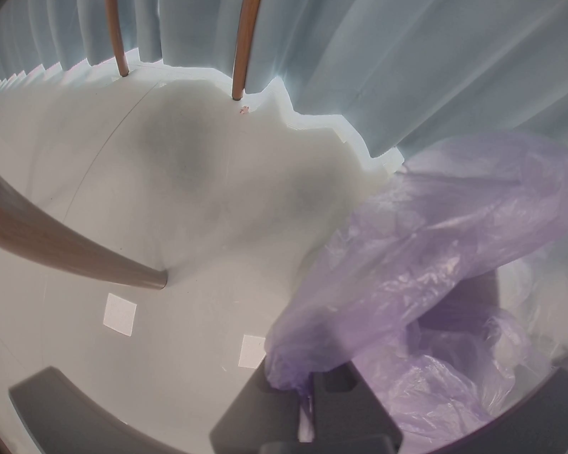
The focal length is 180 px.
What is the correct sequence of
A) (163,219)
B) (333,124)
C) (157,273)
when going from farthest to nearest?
1. (333,124)
2. (163,219)
3. (157,273)

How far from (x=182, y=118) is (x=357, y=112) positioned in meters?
0.420

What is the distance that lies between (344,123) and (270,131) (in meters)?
0.234

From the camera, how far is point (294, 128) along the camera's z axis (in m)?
0.417

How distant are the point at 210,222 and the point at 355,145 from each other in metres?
0.419

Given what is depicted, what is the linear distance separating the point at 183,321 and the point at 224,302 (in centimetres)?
7.4

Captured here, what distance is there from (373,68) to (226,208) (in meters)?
0.435

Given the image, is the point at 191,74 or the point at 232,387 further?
the point at 191,74

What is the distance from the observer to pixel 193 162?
12.91 inches

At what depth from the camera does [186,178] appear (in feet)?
1.037

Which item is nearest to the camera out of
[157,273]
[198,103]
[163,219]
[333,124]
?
[157,273]

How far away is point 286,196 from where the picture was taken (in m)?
0.363

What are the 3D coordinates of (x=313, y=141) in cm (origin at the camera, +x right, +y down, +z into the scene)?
(7.0, -21.0, 42.2)

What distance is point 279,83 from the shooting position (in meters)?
0.446

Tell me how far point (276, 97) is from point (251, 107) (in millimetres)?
84

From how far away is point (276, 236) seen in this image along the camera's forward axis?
1.100 ft

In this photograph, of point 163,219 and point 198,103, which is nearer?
point 163,219

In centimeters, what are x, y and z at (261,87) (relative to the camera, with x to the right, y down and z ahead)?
(-6.0, -33.1, 37.3)

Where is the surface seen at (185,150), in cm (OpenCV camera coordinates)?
(-19.7, -14.9, 32.9)

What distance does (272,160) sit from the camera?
1.234 ft

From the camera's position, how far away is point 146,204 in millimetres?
284

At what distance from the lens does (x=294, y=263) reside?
330 millimetres

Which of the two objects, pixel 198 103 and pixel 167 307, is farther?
pixel 198 103
